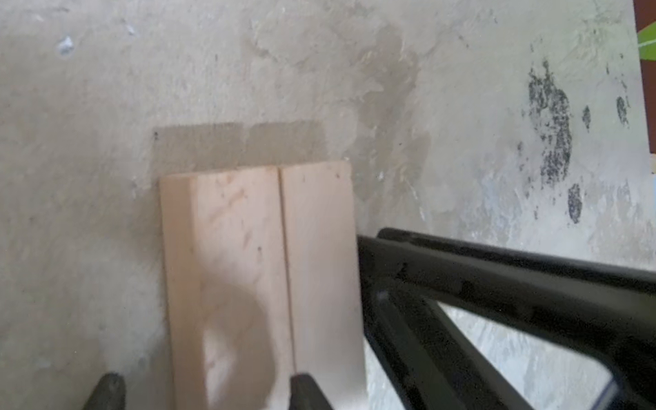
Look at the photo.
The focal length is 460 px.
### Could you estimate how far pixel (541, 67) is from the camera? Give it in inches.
Around 10.1 inches.

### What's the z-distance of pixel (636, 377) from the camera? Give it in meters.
Around 0.094 meters.

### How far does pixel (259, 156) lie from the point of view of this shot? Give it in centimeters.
Around 12.5 centimeters.

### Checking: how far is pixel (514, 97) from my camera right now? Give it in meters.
Around 0.234 meters.

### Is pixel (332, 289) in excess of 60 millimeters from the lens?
Yes.

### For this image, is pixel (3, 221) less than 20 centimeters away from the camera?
Yes.

